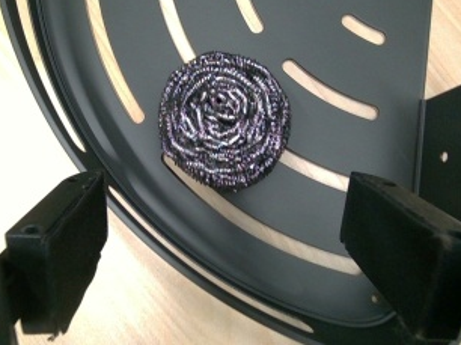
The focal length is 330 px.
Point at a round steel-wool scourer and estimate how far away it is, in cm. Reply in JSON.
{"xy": [225, 107], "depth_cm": 13.8}
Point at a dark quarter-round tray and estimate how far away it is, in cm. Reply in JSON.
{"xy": [249, 240], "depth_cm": 17.2}
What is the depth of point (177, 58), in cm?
17.9
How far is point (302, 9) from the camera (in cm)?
17.9
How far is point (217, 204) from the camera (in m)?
0.175
